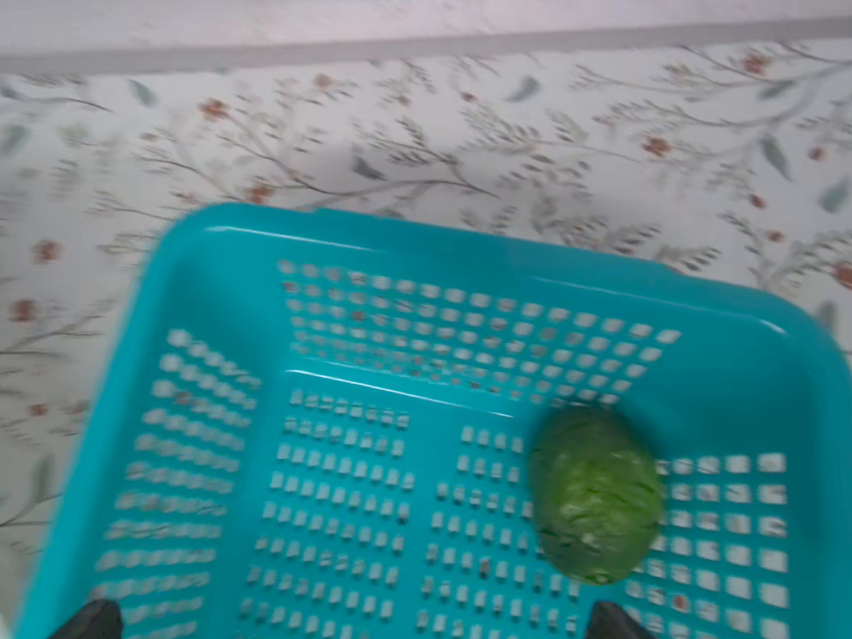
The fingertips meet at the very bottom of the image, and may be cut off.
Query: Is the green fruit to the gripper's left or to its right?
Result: Right.
